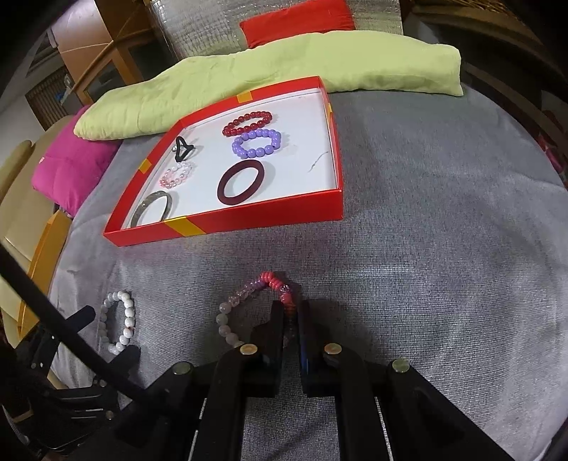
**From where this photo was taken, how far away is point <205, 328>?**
133 mm

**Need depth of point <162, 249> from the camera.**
183 mm

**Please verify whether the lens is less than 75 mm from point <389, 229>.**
nope

